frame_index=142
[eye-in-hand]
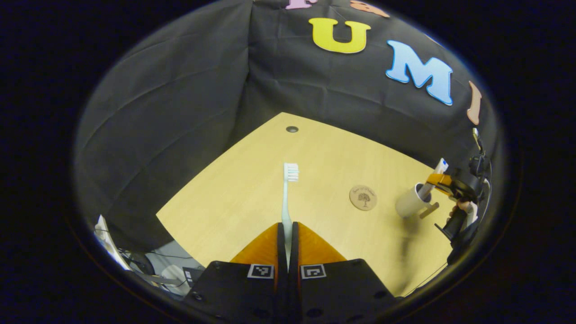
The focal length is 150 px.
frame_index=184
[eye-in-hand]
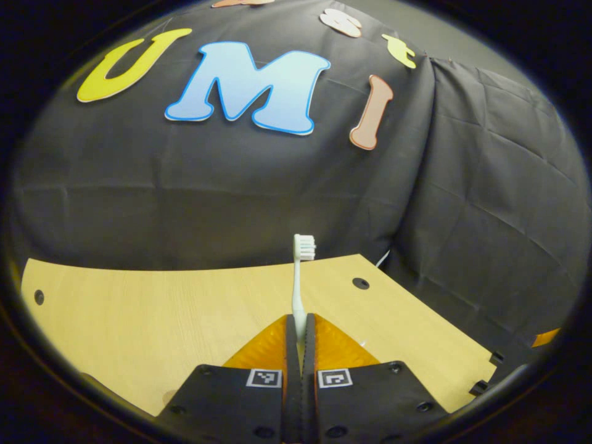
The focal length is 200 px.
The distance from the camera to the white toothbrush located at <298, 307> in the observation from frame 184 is 13.8 centimeters.
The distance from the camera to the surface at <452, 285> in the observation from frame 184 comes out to 62.1 centimeters.
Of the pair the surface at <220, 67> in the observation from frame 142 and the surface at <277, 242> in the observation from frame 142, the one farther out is the surface at <220, 67> in the observation from frame 142.
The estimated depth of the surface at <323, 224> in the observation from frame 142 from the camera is 34.8 centimeters.
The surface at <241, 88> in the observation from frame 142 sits 90.4 centimeters from the camera.
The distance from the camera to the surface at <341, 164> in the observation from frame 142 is 52.2 centimeters.
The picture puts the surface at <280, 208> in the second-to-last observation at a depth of 37.9 centimeters.
